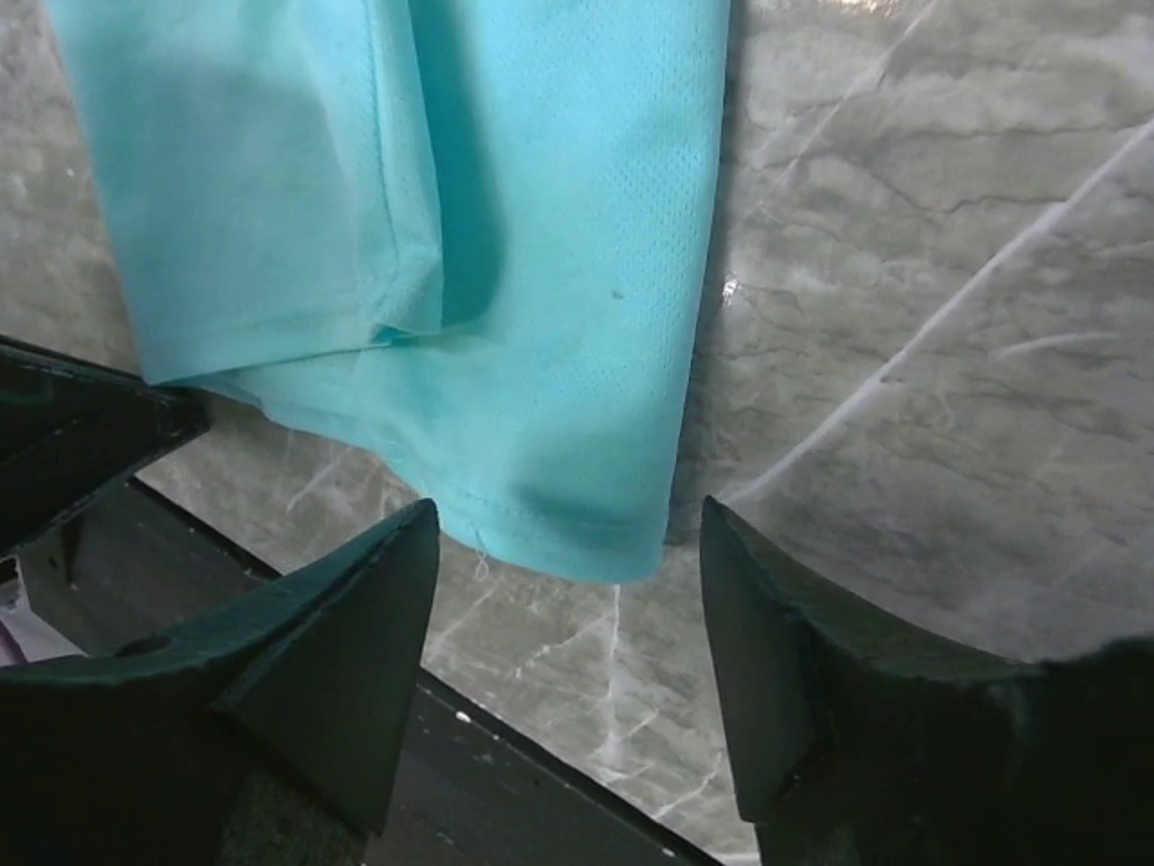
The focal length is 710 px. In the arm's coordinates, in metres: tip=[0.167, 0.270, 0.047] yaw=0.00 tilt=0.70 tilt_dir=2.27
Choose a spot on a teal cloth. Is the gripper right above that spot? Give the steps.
Teal cloth: pixel (410, 226)
Where the gripper would land: (604, 487)
Error right in the image ≈ -0.045 m
Error up in the image ≈ 0.056 m
Image right, in the arm's axes = (cos(yaw), sin(yaw)) = (cos(0.00), sin(0.00)) = (1.000, 0.000)
Image up, in the arm's axes = (-sin(yaw), cos(yaw)) = (0.000, 1.000)
Move = error right × image right + error up × image up = -0.045 × (1.000, 0.000) + 0.056 × (0.000, 1.000) = (-0.045, 0.056) m
Target = tip + move = (0.167, 0.270) + (-0.045, 0.056) = (0.122, 0.326) m
Length of the move = √((-0.045)² + 0.056²) = 0.072 m
Lined up (within 0.02 m)? 0.072 ≥ 0.02, so no
